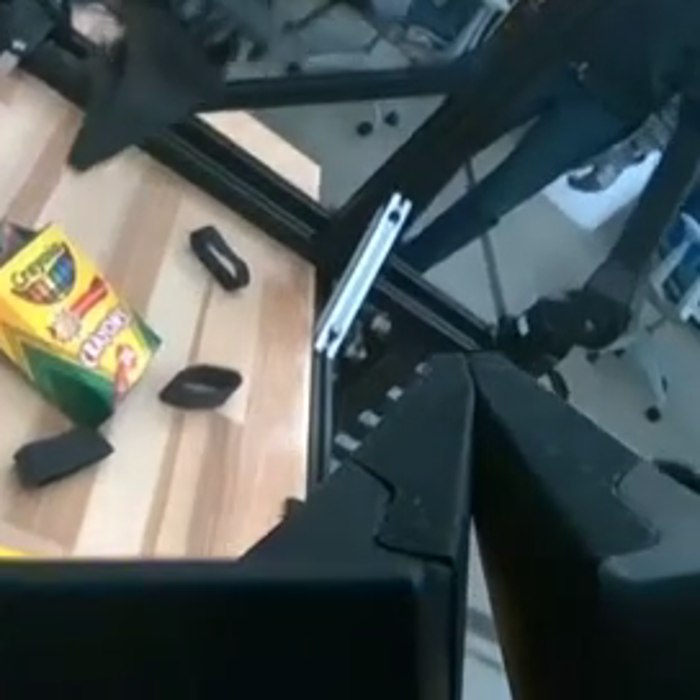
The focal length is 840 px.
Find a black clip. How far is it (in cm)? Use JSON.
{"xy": [212, 250], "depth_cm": 65.3}
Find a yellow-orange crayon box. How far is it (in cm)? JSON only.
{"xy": [45, 304], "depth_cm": 45.3}
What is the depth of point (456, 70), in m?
0.673
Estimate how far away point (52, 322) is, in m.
0.450
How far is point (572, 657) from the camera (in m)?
0.064
